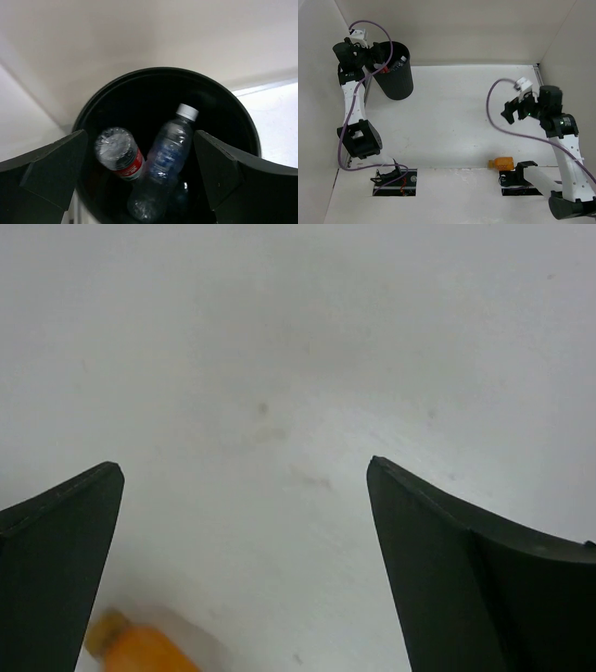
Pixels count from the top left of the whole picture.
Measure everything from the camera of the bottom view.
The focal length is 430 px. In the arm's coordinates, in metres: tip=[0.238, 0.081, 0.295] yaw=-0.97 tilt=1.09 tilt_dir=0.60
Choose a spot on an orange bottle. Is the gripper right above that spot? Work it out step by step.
Orange bottle: at (139, 651)
Where the gripper would land: (254, 495)
Offset right in the picture ≈ -0.093 m
Offset up in the picture ≈ -0.128 m
Picture right, in the arm's axes = (cos(yaw), sin(yaw)) = (cos(-0.97), sin(-0.97)) = (0.565, -0.825)
Picture up, in the arm's axes = (-sin(yaw), cos(yaw)) = (0.825, 0.565)
Move = offset right × picture right + offset up × picture up = -0.093 × (0.565, -0.825) + (-0.128) × (0.825, 0.565) = (-0.158, 0.004) m
Goal = tip + move = (0.238, 0.081) + (-0.158, 0.004) = (0.080, 0.085) m
Length of the move = √((-0.158)² + 0.004²) = 0.158 m
Lined up (within 0.02 m)? 0.158 ≥ 0.02, so no
